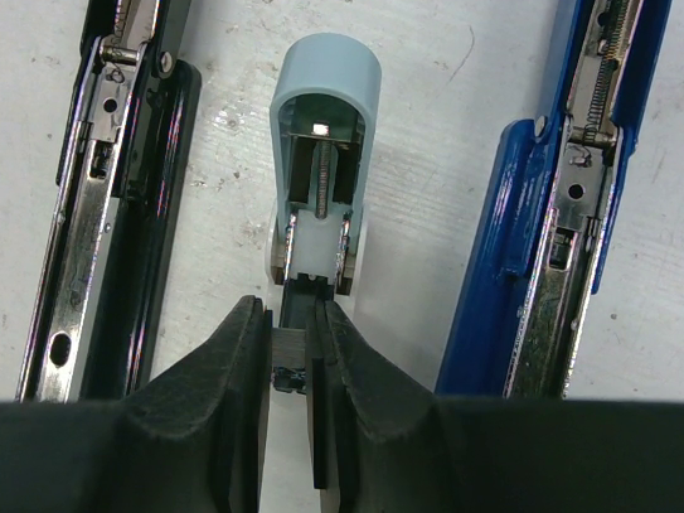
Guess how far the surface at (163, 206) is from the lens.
~0.168 m
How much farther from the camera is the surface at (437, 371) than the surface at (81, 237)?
~0.029 m
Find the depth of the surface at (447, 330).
~0.176 m
